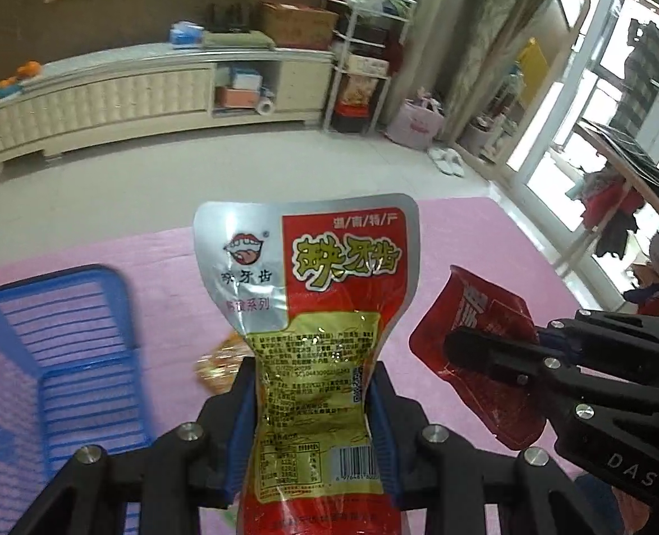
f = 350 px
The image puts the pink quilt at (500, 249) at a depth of 63 centimetres.
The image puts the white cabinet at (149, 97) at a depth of 119 centimetres.
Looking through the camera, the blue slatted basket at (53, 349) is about 27 centimetres away.
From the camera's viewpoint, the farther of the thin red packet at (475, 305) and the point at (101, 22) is the point at (101, 22).
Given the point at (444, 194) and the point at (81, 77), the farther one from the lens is the point at (444, 194).
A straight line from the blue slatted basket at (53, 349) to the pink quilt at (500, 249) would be 74 centimetres long.
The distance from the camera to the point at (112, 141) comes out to 128 centimetres.
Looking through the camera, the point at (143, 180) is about 116 centimetres away.
